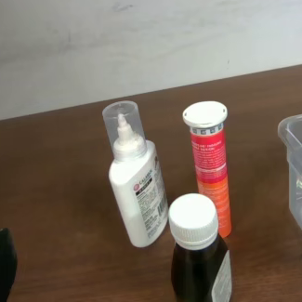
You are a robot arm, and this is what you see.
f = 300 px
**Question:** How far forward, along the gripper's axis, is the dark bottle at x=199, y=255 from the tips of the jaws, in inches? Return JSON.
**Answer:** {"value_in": 2.4}

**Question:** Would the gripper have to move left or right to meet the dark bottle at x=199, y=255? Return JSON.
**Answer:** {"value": "right"}

